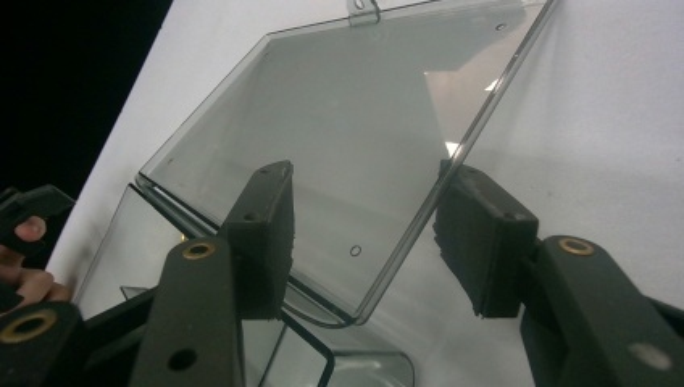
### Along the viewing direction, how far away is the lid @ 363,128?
approximately 143 mm

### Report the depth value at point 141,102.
approximately 409 mm

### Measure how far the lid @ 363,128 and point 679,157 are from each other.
approximately 95 mm

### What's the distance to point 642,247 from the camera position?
approximately 80 mm

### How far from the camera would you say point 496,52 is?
approximately 120 mm

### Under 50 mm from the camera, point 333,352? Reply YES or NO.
NO

